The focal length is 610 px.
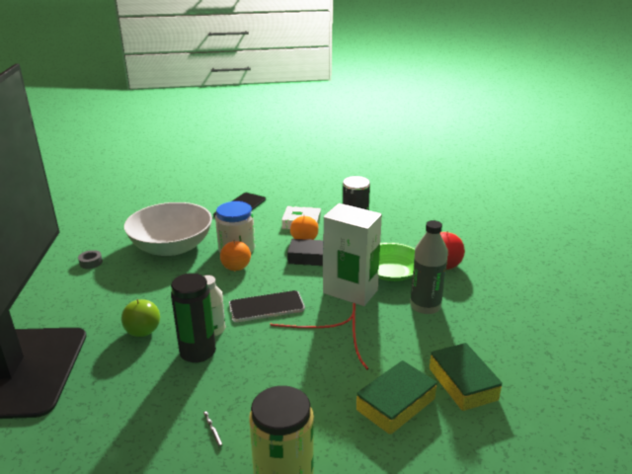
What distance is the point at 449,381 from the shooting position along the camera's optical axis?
3.250 feet

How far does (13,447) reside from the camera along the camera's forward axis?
2.985 feet

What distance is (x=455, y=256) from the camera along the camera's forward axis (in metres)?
1.288

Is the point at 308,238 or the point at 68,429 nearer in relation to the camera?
the point at 68,429

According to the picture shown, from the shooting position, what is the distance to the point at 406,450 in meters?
0.903

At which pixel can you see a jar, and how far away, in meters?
(193, 317), 1.016 meters

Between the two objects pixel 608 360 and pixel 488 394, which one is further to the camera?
pixel 608 360

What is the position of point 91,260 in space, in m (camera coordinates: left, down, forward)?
(0.490, 0.051, 1.334)

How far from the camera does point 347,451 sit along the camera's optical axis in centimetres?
90.1

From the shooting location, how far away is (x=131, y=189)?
169.4 cm

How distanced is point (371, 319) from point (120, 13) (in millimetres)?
1794

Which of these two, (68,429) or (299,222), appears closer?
(68,429)

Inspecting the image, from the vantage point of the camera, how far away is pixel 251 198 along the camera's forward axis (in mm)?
1619

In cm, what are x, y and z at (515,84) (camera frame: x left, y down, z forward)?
(-84.6, -64.5, 258.5)

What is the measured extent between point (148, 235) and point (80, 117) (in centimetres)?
101.8

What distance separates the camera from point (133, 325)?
1.098 meters

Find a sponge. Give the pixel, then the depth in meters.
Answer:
(396, 396), 0.948 meters

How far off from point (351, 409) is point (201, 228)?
64.3 cm

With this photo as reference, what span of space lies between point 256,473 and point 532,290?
0.710m
